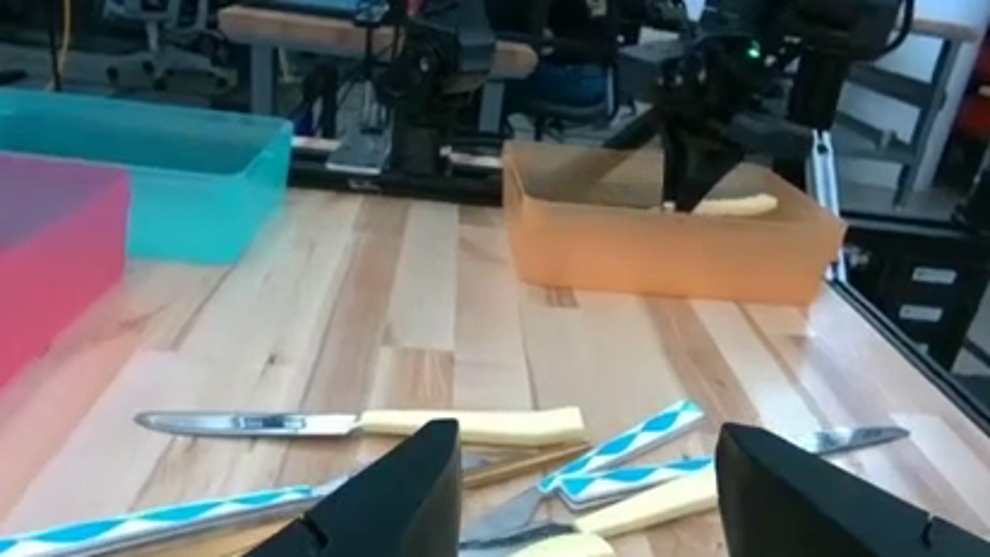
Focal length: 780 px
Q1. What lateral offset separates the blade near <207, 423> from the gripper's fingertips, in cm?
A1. 15.8 cm to the left

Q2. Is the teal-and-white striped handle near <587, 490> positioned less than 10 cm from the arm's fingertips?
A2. nope

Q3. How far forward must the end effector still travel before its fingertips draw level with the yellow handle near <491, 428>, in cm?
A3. 24.5 cm

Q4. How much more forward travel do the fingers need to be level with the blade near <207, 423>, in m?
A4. 0.232 m

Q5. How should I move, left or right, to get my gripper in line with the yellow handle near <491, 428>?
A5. left

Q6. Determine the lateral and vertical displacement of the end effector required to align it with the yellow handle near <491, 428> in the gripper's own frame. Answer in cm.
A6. 2.4 cm to the left, 12.6 cm down

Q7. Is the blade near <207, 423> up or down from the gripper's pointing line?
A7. down

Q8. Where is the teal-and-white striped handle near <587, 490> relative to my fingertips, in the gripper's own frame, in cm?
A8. 2.0 cm to the right, 13.3 cm down, 20.1 cm forward

